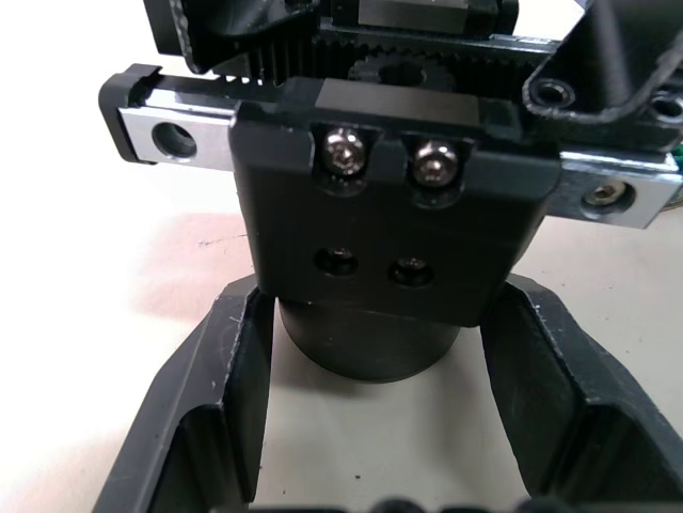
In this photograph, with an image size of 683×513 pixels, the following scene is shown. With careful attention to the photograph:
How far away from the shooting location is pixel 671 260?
0.12m

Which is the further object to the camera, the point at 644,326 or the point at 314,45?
the point at 644,326

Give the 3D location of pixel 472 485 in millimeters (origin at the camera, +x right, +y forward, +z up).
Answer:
(26, 81, -45)

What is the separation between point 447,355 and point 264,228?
61 millimetres

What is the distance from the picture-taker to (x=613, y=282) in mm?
115

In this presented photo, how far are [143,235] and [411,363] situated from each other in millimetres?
82

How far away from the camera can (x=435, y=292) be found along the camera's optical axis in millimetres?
61

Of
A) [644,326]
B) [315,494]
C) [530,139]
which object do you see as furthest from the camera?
[644,326]

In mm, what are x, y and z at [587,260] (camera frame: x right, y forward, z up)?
(71, 120, -2)

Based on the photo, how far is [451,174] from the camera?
0.170 ft

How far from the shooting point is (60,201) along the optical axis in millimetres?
127

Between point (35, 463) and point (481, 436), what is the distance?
8.8 cm

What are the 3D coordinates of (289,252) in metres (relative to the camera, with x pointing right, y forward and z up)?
(-0.007, 0.060, 0.000)

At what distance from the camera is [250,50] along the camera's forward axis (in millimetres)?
65

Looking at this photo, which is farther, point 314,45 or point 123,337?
point 123,337

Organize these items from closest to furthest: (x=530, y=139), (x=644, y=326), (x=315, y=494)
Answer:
(x=530, y=139), (x=315, y=494), (x=644, y=326)

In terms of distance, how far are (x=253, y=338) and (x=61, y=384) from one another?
0.05 m

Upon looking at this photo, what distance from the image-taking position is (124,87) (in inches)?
2.41

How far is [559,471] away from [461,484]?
25 mm

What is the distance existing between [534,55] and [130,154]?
0.07m

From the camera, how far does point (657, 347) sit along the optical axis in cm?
10.2

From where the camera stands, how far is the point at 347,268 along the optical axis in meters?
0.06

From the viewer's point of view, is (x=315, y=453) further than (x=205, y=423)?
Yes
